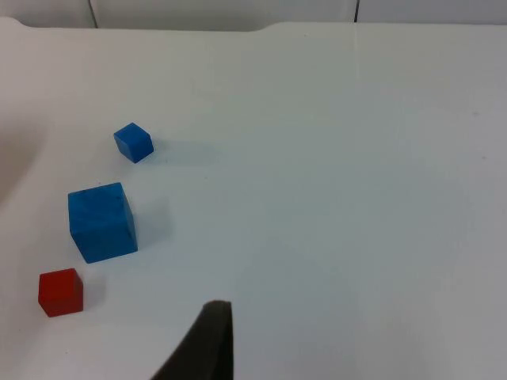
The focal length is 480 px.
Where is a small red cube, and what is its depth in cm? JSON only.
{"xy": [61, 291], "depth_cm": 40.9}
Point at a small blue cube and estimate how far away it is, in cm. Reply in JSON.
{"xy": [133, 142], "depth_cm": 52.8}
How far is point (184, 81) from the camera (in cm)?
64.4
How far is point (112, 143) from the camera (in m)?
0.57
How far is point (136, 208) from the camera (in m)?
0.50
